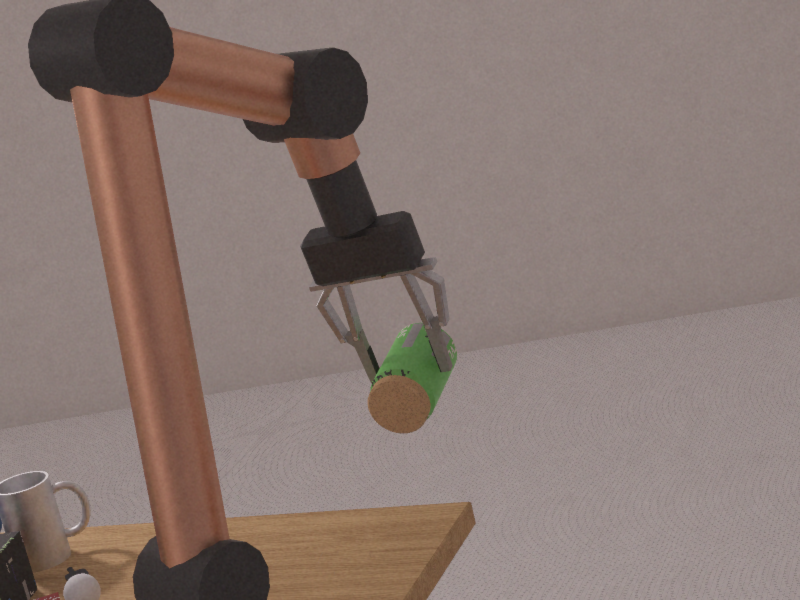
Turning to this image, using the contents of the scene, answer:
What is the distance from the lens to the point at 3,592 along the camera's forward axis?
6.054 ft

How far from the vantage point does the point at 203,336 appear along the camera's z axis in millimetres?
5472

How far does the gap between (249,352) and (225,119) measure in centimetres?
76.8

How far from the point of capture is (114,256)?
1405 mm

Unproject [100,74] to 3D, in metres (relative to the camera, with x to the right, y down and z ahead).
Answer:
(-0.240, -0.181, 1.348)

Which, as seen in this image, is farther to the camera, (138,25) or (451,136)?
(451,136)

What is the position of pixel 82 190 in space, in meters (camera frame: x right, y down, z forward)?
(-1.015, -0.350, 5.380)

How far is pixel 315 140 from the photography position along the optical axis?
1.547 meters

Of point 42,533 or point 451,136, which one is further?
point 451,136

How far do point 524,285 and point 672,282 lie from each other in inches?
18.01

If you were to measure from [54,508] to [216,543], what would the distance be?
57.9 cm

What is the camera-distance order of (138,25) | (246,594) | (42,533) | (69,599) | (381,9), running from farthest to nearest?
(381,9)
(42,533)
(69,599)
(246,594)
(138,25)

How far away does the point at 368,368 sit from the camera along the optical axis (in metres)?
1.692

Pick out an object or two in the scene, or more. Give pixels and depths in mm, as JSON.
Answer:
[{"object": "jar", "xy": [409, 381], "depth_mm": 1631}]

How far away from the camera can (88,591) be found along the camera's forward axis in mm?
1820

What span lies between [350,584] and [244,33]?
360.5 centimetres

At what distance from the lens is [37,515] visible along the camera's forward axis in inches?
77.23

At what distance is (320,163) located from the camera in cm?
155.6
